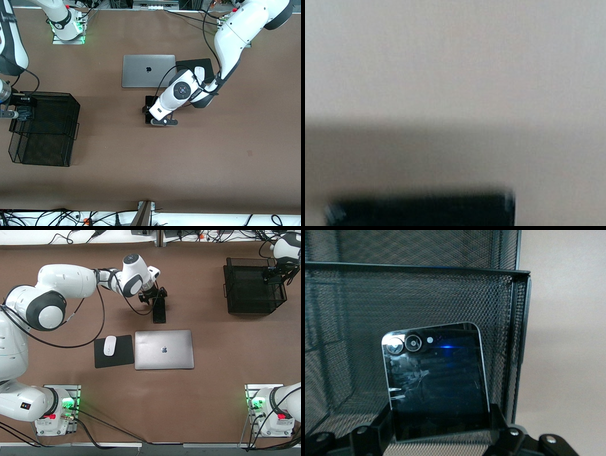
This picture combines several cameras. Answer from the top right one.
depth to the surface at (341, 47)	157 mm.
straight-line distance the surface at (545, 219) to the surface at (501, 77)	65 mm.
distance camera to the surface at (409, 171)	168 mm.
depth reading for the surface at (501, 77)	178 mm.
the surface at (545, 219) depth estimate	191 mm.
